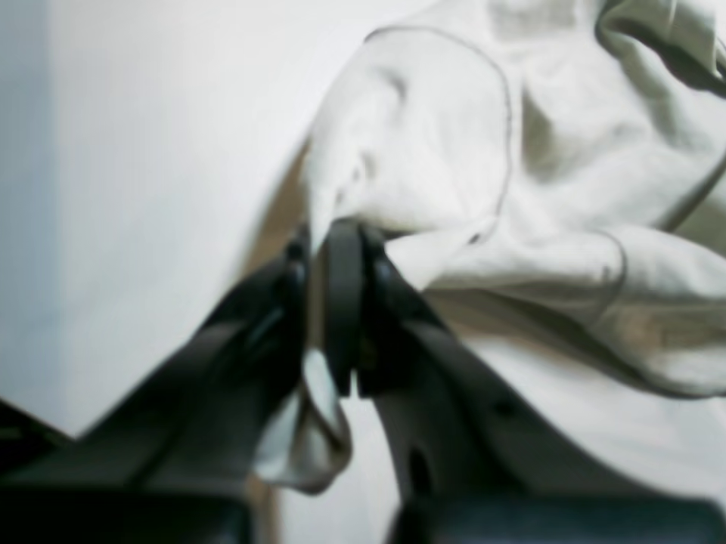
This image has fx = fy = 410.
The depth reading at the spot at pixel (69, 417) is 0.128 m.
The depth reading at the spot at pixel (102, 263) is 0.138 m.
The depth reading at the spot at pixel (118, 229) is 0.141 m.
